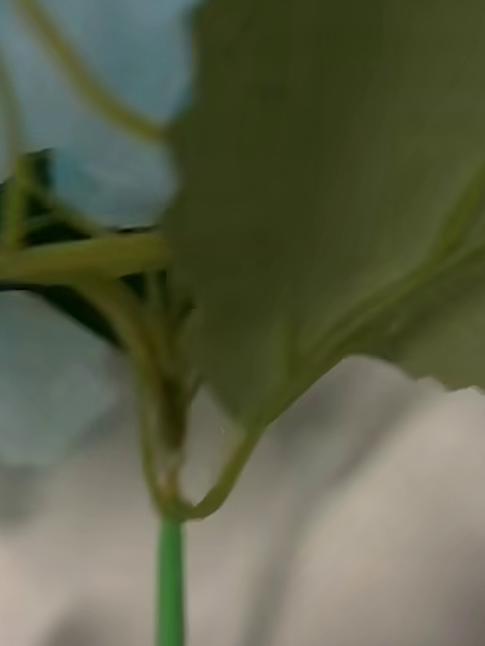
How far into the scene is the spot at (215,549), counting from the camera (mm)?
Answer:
Approximately 119 millimeters.
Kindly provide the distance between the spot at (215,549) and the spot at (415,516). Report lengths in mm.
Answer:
Roughly 39 millimeters.
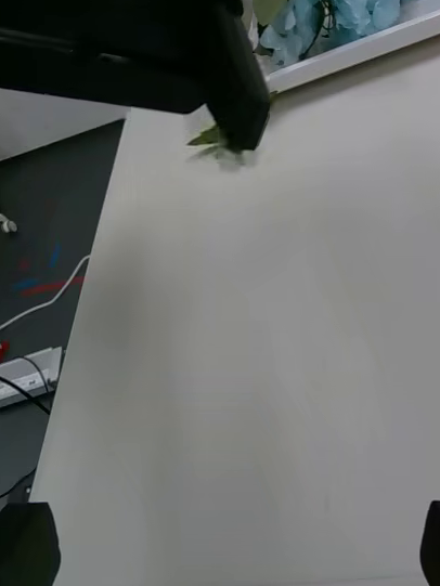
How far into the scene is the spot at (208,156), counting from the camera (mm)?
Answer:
Approximately 520 millimeters.
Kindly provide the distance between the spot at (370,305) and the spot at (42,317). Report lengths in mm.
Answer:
Roughly 1543 millimeters.
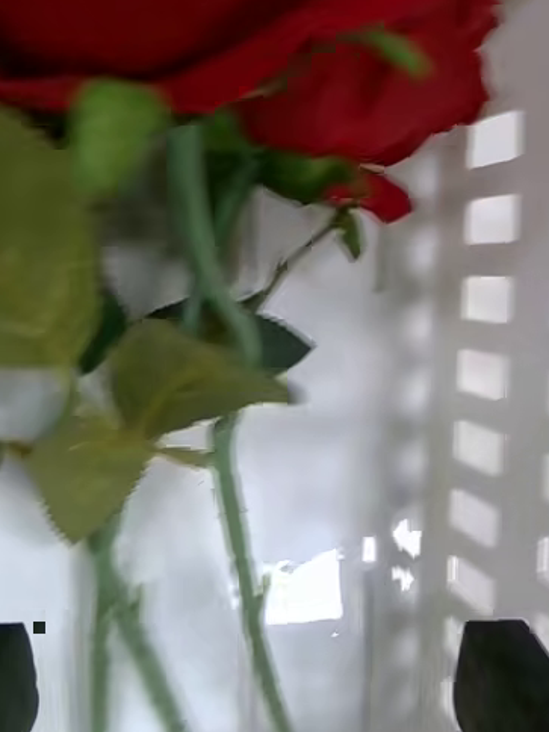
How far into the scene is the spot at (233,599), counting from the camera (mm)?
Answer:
Approximately 218 millimeters.
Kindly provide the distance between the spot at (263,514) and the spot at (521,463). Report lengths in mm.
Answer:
Roughly 88 millimeters.
